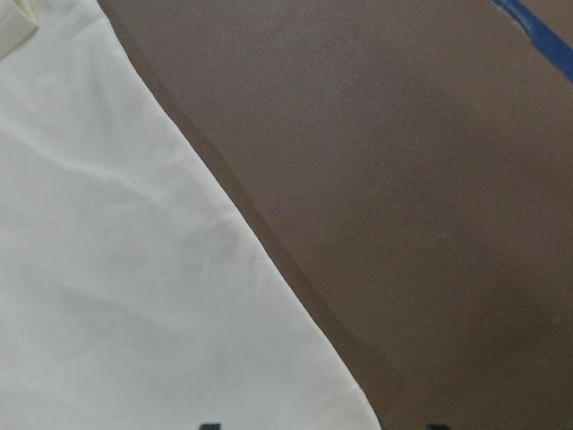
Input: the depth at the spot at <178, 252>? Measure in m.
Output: It's roughly 0.215 m from the lens.
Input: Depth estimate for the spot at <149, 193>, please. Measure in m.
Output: About 0.226 m from the camera.
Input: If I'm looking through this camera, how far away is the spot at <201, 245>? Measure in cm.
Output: Maybe 21.2 cm.
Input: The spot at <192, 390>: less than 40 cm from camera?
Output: yes
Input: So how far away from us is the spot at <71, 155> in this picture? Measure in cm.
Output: 24.5 cm from the camera.
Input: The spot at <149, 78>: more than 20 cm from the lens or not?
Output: yes
